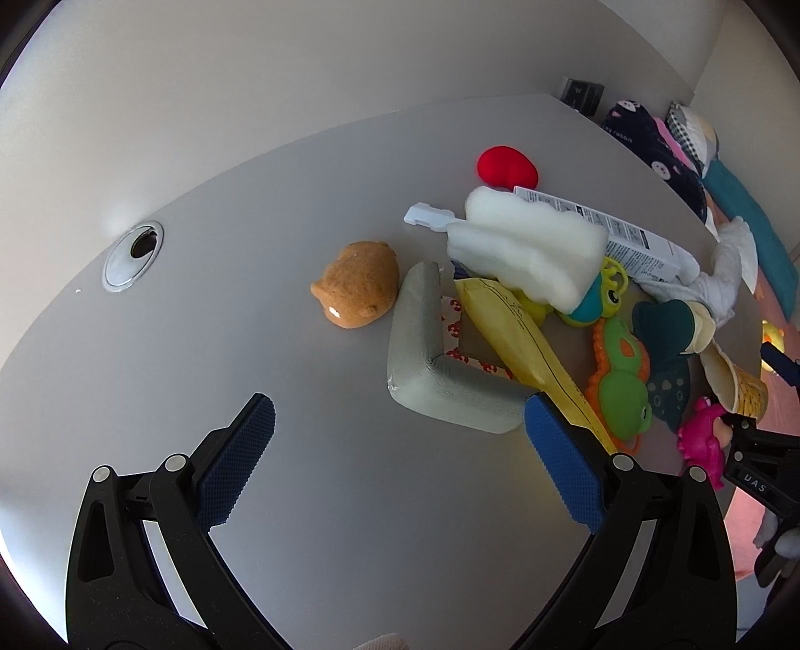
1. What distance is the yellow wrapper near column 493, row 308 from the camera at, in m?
0.127
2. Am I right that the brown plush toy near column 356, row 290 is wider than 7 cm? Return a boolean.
False
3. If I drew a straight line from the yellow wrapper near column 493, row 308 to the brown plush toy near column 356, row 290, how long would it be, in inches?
2.3
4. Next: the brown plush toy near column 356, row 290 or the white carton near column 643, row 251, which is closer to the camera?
brown plush toy
